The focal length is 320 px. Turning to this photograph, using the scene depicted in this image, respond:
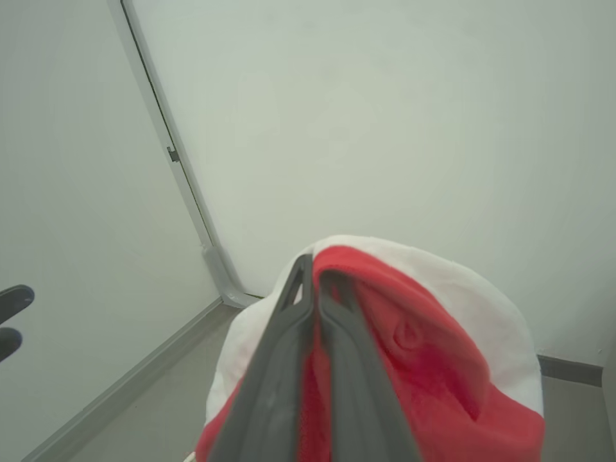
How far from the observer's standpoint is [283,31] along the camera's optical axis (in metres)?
0.564

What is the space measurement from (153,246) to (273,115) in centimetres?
41.5

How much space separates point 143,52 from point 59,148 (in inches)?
11.00

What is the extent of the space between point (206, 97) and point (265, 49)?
0.200m

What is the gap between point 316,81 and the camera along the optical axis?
22.42 inches

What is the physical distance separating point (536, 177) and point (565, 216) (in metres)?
0.074

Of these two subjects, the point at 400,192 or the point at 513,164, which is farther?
the point at 400,192

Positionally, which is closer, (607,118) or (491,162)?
(607,118)

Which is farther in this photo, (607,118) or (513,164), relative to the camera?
(513,164)

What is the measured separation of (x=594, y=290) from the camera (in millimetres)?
446

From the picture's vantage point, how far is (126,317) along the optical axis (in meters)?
0.720

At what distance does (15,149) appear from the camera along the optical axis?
563 millimetres

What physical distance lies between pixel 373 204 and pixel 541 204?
275 mm

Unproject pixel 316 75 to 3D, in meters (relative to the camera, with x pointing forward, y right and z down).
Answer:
(0.564, 0.016, -0.270)

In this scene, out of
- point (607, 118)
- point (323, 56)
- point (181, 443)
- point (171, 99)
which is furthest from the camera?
point (171, 99)

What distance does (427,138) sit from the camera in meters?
0.502

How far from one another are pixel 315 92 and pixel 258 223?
0.355 meters

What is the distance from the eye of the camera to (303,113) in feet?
2.009

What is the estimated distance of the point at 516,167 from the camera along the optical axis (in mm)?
445

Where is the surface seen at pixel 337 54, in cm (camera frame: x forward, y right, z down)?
(52.9, 4.9, -28.9)

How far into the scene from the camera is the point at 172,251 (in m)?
0.804

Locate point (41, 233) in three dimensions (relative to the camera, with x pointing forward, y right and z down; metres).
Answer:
(0.597, -0.490, 0.006)

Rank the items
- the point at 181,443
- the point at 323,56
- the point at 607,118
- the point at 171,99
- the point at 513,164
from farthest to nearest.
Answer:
the point at 171,99 > the point at 181,443 > the point at 323,56 > the point at 513,164 > the point at 607,118
